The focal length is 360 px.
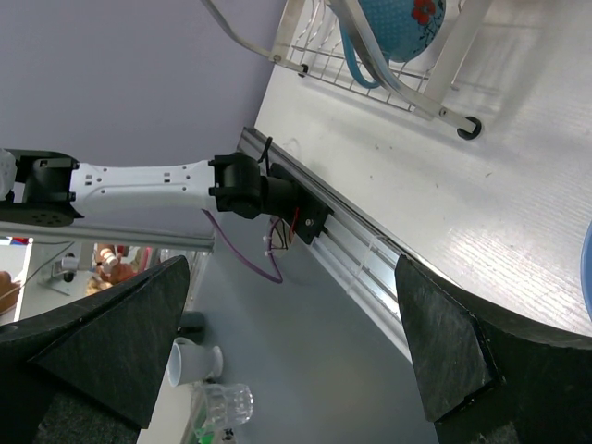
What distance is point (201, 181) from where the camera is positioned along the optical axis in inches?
20.55

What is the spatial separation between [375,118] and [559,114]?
23.0cm

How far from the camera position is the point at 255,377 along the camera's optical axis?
2.173 ft

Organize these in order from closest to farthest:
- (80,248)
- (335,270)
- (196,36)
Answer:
(335,270) → (196,36) → (80,248)

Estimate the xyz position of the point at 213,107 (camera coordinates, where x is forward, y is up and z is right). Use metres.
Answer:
(0.789, 0.245, -0.197)

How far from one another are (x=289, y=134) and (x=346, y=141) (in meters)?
0.175

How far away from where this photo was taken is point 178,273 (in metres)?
0.138

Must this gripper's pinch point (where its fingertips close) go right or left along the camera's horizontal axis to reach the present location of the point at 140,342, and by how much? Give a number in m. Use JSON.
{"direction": "left", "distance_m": 0.043}

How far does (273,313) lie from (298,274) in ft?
0.329

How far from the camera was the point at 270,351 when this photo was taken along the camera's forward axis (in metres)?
0.635

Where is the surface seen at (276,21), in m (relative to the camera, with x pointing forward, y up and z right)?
(0.759, 0.418, -0.058)

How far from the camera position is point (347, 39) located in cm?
36.0

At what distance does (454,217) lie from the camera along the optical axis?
0.382 metres

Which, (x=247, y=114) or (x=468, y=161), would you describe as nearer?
(x=468, y=161)

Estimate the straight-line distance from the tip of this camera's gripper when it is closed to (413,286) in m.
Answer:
0.050

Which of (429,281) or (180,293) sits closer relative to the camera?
(429,281)

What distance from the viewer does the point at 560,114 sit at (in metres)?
0.311

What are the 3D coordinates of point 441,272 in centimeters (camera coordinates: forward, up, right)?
(38.6, -5.5, 14.7)

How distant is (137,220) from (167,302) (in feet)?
2.497

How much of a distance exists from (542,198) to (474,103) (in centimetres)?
12.7

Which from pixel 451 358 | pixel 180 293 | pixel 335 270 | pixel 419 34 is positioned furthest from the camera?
pixel 335 270

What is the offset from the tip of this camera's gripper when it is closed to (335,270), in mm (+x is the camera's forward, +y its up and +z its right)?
(375, -54, 51)

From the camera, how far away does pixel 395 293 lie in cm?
43.1

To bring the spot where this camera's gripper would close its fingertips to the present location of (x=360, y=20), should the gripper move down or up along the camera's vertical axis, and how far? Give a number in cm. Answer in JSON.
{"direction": "up", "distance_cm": 16.0}

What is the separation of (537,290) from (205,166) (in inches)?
17.03

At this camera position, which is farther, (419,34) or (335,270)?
(335,270)

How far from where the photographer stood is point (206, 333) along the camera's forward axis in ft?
2.868
